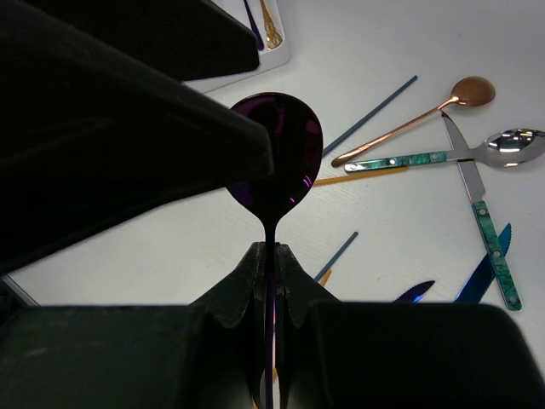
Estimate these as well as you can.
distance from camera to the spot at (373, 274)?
~38.2 centimeters

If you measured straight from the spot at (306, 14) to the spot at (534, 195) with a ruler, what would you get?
~37.3 centimeters

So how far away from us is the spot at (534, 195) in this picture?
~35.3 centimeters

